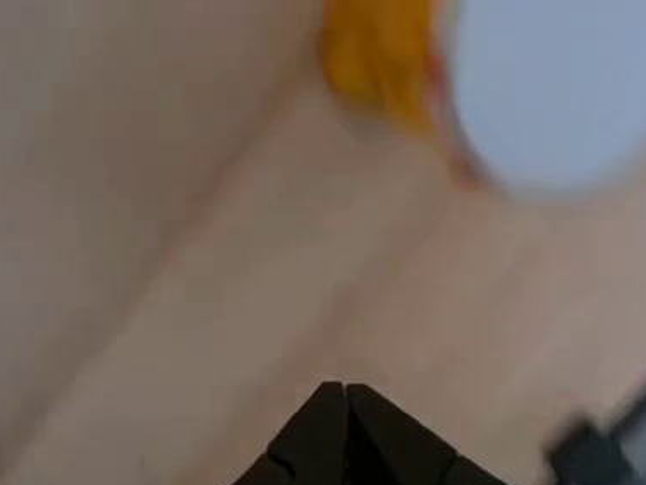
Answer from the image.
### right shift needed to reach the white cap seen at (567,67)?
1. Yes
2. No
1. Yes

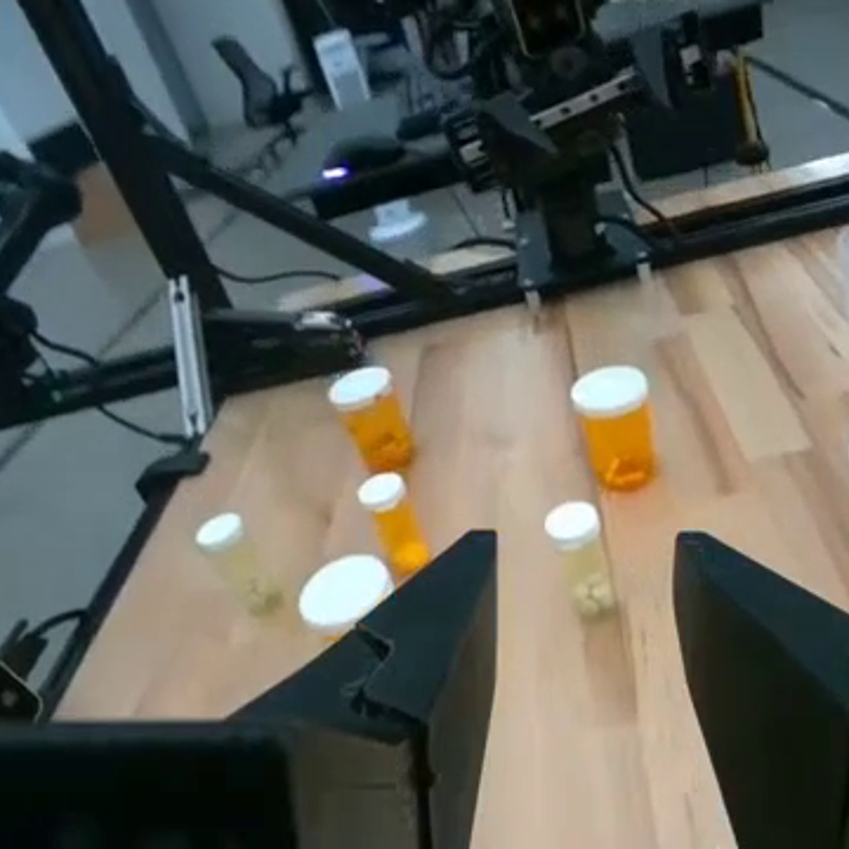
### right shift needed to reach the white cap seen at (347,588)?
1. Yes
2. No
2. No

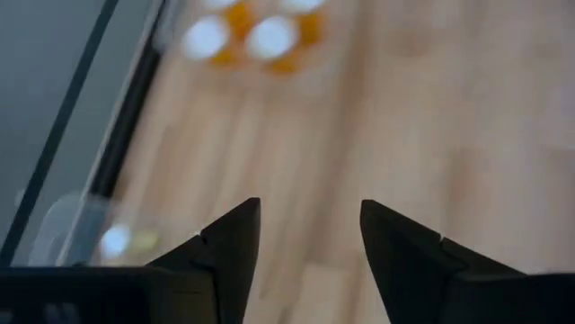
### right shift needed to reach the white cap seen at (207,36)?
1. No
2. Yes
1. No

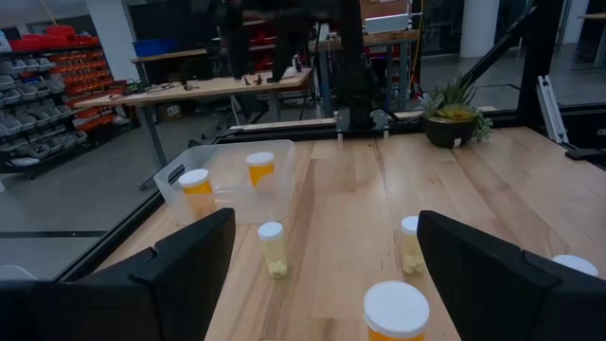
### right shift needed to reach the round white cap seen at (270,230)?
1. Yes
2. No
2. No

